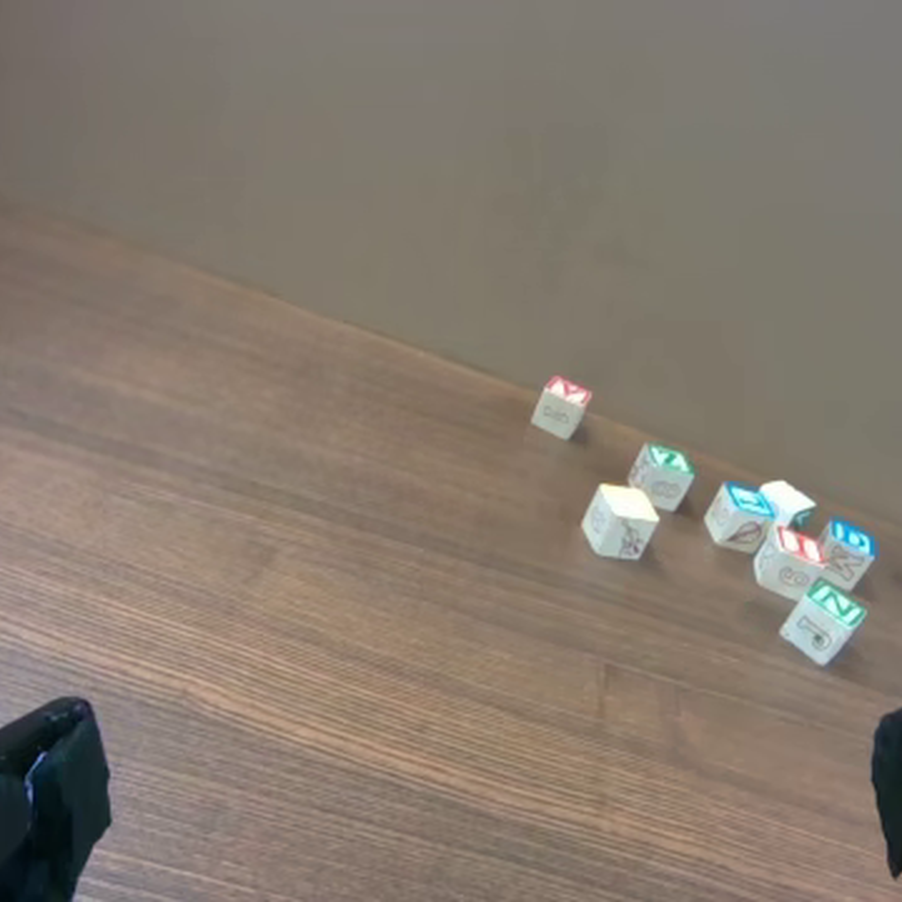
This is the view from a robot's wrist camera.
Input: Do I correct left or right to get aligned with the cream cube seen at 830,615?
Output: It's right for the cream cube seen at 830,615.
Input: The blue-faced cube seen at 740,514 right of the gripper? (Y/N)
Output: Y.
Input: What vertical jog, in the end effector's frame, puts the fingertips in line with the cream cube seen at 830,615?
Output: The up/down move of the end effector in its own frame that lines it up with the cream cube seen at 830,615 is 20.2cm down.
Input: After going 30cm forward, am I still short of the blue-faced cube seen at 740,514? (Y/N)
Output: Y.
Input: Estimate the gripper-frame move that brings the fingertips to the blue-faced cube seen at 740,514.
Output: It's 14.7cm right, 18.9cm down and 37.4cm forward in the gripper's frame.
